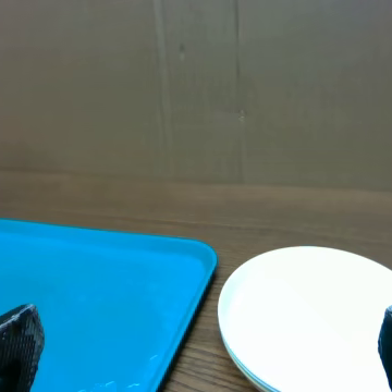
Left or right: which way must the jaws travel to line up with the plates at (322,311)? Right, judging by the image.
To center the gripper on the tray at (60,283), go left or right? Left, no doubt.
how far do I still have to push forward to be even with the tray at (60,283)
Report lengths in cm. 26 centimetres.
